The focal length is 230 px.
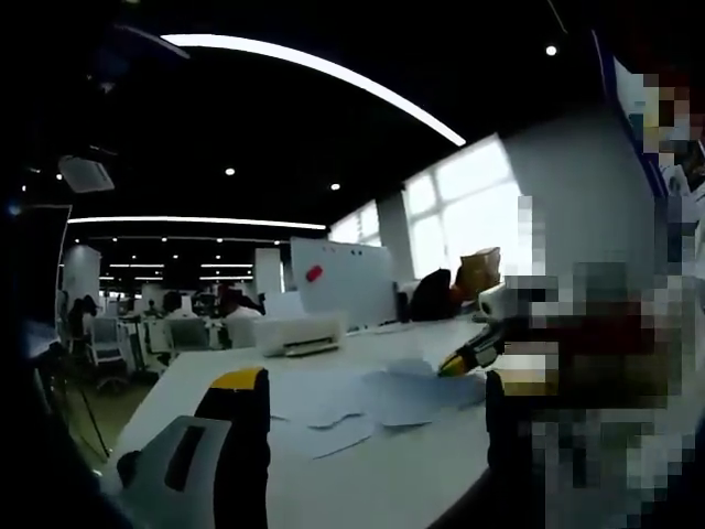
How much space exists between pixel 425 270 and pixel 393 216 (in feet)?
3.756

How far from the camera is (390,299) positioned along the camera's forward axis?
6.170 feet

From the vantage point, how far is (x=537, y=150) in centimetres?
195.4

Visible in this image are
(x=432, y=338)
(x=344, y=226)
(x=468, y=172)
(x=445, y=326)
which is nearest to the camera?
(x=432, y=338)

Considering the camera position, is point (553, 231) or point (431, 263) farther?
point (431, 263)

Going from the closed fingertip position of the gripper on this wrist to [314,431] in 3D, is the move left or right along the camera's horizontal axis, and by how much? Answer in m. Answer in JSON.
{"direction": "left", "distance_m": 0.084}

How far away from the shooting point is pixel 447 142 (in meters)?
2.956

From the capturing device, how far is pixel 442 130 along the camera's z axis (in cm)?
218.3

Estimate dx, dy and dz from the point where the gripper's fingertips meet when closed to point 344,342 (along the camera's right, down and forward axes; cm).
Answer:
(-13.1, 31.8, 96.0)

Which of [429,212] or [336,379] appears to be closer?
[336,379]

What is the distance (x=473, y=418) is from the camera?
0.264m

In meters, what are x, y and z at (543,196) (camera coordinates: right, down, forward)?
(1.893, -0.767, 1.961)

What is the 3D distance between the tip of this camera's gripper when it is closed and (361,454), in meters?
0.208

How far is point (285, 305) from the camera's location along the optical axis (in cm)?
118.9

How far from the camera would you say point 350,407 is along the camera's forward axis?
0.369m

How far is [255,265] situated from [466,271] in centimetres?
581.5

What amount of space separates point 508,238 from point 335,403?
103.10 inches

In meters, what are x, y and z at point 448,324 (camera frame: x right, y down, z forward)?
(0.432, 0.326, 1.226)

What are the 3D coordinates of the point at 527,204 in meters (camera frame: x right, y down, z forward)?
(1.754, -0.699, 2.133)

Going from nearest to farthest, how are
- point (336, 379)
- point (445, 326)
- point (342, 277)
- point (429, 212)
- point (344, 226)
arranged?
1. point (336, 379)
2. point (445, 326)
3. point (342, 277)
4. point (429, 212)
5. point (344, 226)

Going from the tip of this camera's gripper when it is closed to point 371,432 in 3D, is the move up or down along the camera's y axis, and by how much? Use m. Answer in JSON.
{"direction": "down", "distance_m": 0.191}

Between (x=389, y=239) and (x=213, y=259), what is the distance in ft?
16.410

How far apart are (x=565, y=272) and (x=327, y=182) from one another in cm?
372.6

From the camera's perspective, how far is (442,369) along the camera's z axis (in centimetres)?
33.4

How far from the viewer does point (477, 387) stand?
369mm

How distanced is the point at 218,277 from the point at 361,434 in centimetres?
668.0

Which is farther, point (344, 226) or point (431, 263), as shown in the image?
point (344, 226)
